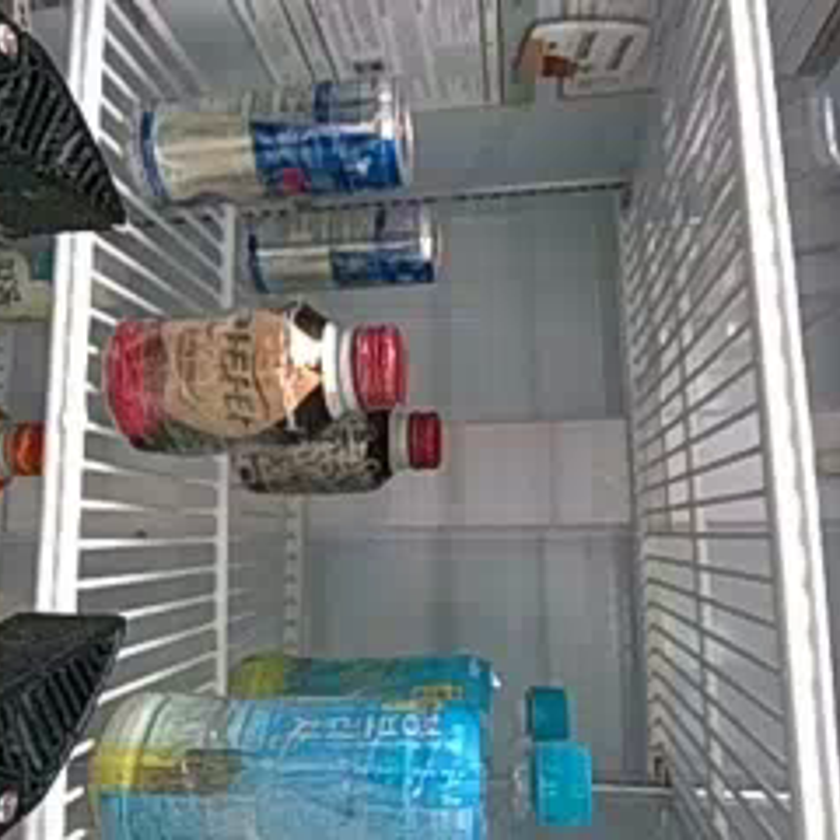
If the camera photo were rotated 180 degrees, which side of the red-capped bottle at [253, 376] would the cap at [565, 761] appear on: left or right?
left

In image pixels, stepping by dx = x of the red-capped bottle at [253, 376] minus x of the cap at [565, 761] moves you which way, left or right?
left

